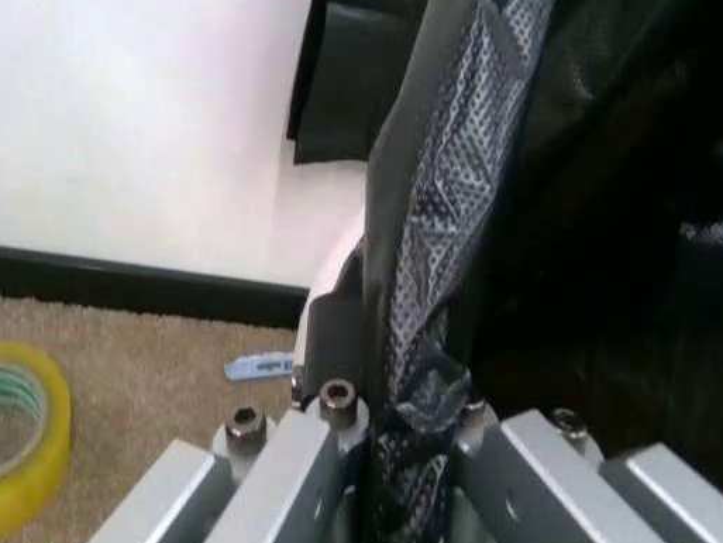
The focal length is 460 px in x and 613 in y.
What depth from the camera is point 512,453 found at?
0.078 meters

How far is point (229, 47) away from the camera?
39.2 cm

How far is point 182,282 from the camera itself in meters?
0.507

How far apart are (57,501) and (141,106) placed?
0.269 metres

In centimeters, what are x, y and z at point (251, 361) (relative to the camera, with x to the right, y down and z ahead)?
(-13.1, 8.1, 53.4)

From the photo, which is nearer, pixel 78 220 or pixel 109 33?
pixel 109 33

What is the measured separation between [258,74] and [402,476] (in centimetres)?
37.8

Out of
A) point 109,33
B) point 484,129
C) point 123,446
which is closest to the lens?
point 484,129

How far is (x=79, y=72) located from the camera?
0.364 m

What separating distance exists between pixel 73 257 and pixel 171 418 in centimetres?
16.2

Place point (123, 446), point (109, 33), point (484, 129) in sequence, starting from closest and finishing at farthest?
1. point (484, 129)
2. point (109, 33)
3. point (123, 446)

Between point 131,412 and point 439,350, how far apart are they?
17.62 inches

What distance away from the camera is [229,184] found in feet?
1.525

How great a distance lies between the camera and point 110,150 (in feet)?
1.338

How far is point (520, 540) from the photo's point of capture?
0.078 metres

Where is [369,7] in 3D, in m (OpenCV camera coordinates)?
(0.006, -0.158, 0.368)

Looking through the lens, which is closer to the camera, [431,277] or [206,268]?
[431,277]

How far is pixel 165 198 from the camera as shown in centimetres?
45.2

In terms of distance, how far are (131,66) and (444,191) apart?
37.8cm

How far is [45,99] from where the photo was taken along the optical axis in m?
0.366

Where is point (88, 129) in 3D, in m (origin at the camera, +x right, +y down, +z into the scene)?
(-0.243, -0.095, 0.391)

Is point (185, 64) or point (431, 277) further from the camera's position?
point (185, 64)

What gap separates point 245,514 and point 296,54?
390mm
